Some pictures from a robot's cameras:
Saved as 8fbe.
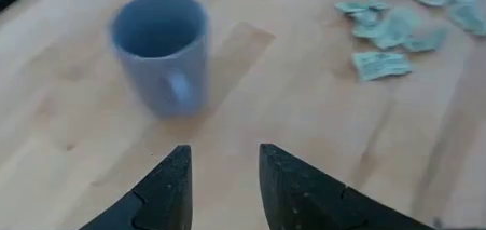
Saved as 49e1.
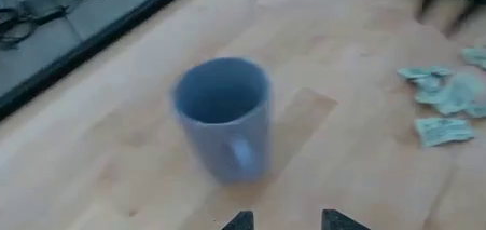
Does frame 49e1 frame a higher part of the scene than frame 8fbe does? yes
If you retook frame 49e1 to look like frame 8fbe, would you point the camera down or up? down
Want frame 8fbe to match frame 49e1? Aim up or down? up
